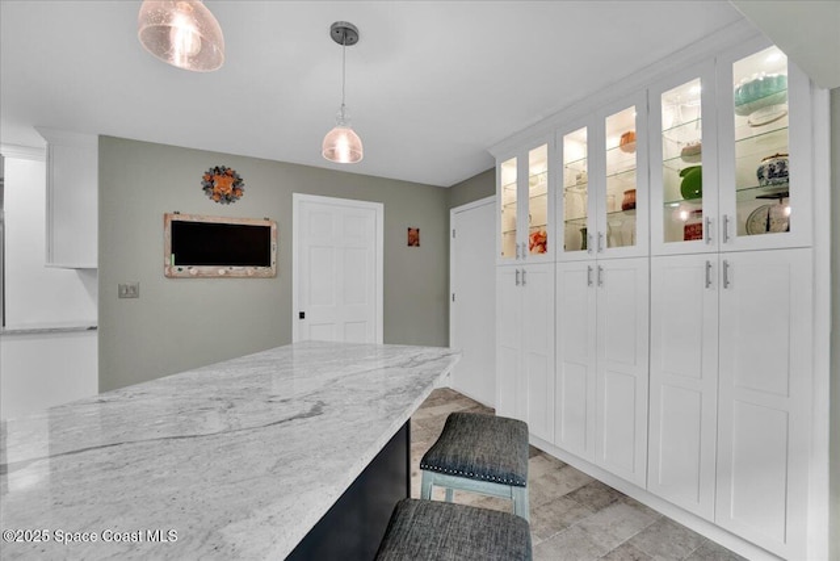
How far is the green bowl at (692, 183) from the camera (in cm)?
186.7
